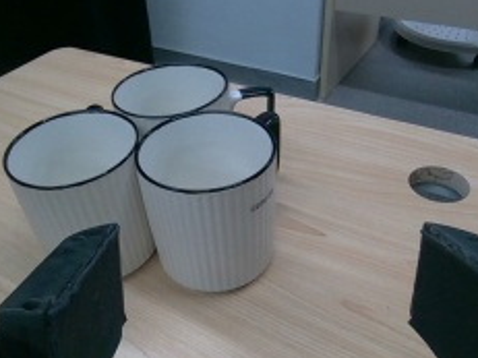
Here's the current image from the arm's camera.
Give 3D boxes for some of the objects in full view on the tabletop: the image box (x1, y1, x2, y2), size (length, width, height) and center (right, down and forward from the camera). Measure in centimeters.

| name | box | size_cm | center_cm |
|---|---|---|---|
| white ribbed mug | [137, 112, 279, 292] | [9.6, 9.0, 9.6] | [-1.3, 1.7, 30.9] |

